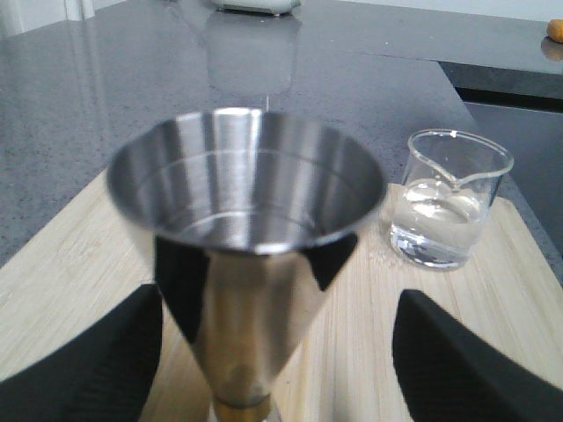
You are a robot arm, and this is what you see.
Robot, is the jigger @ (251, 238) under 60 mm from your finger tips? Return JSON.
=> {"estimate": true}
